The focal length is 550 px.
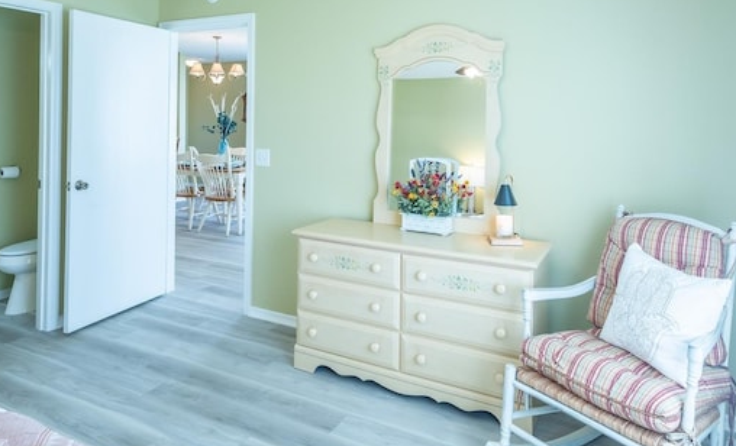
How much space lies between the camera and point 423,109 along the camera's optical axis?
315 cm

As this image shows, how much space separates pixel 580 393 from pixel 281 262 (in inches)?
89.4

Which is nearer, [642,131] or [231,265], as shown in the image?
[642,131]

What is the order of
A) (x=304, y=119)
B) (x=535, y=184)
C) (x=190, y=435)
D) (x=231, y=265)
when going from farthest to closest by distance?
(x=231, y=265), (x=304, y=119), (x=535, y=184), (x=190, y=435)

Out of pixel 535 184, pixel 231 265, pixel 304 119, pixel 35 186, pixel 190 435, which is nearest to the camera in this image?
pixel 190 435

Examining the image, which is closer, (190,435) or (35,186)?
(190,435)

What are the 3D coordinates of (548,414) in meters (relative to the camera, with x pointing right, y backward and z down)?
(0.87, -2.66, 0.92)

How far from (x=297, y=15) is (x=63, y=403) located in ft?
8.44

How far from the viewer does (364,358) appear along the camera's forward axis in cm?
286

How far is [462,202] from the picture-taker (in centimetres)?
303

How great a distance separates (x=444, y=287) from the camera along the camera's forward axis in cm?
260

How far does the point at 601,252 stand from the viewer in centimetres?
268

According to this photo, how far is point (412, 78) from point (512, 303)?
56.7 inches

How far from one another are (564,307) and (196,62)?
8049 millimetres

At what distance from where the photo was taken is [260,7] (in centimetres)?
367

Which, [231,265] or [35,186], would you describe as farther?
[231,265]

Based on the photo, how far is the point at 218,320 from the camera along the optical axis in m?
3.84

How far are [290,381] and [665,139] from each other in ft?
7.27

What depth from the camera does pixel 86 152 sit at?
11.5ft

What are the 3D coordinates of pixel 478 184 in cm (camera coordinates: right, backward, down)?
(61, -299, -21)

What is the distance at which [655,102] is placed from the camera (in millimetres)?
2545

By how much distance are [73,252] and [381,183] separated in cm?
200

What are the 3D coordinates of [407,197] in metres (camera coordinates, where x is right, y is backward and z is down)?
(0.22, -3.01, -0.14)
